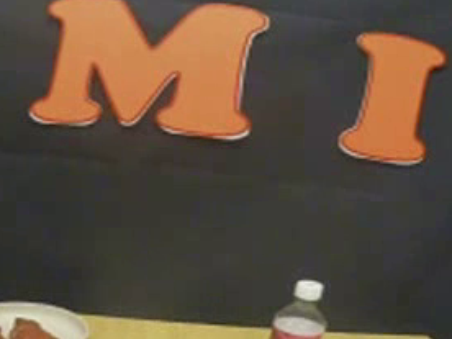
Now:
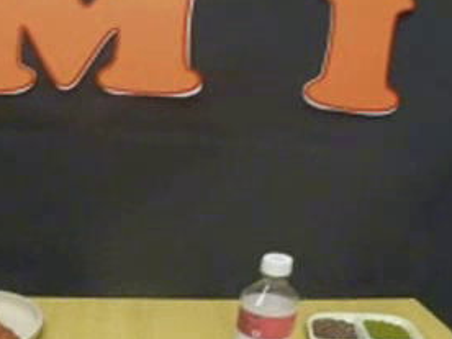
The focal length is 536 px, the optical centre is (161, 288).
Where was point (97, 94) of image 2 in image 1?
[155, 131]
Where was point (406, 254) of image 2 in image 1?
[422, 293]
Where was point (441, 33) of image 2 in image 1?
out of view
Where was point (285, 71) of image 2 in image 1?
[325, 119]
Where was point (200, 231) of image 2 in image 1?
[237, 262]
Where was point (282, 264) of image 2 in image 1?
[313, 290]
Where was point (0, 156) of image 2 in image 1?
[60, 181]
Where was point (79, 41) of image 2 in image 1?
[143, 81]
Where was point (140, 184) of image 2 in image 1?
[186, 215]
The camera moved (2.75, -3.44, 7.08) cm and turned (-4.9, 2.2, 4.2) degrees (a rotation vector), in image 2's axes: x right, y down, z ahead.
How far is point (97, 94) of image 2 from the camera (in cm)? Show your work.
Same point in image 1: (155, 131)
Lens distortion: too large to triangulate
Depth ~ 74.5 cm
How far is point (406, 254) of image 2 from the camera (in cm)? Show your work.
Same point in image 1: (422, 293)
Lens distortion: too large to triangulate
Depth ~ 85.1 cm
